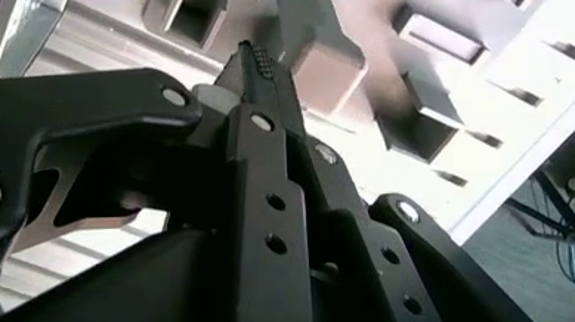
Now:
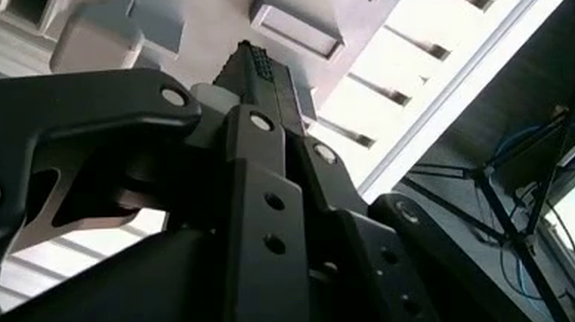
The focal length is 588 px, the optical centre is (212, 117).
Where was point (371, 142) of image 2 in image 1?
[500, 143]
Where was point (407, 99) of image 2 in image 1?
[539, 100]
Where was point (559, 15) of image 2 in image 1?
out of view
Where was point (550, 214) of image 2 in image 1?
out of view
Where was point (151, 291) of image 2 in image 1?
on the gripper
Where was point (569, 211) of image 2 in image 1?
out of view
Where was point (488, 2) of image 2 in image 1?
out of view
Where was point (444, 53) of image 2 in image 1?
out of view
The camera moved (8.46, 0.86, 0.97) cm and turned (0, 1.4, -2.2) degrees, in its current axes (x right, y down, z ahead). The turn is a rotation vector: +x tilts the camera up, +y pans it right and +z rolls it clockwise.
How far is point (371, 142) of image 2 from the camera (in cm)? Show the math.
Same point in image 1: (500, 143)
Lens distortion: small
With the camera's turn undone = (500, 143) rotated by (0, -1.4, 2.2) degrees = (481, 153)
Disparity in x = 481 - 371 = 110 px
Pixels from centre = 481 - 212 = 269 px
Depth = (focal length * move right - pixels from centre * move ahead) / disparity = (588 * 8.46 - 269 * 0.97) / 110 = (4974.48 - 260.93) / 110 = 4713.55 / 110 = 42.9 cm
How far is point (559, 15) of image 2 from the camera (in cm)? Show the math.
Same point in image 1: out of view, so can't triangulate
Depth by eye: about 124.6 cm
